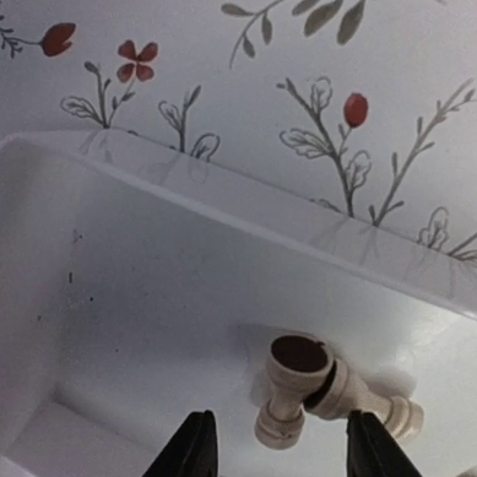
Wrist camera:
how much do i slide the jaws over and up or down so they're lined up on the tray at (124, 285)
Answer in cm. Left 4.4 cm / up 2.3 cm
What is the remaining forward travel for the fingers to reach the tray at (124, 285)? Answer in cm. 2.8 cm
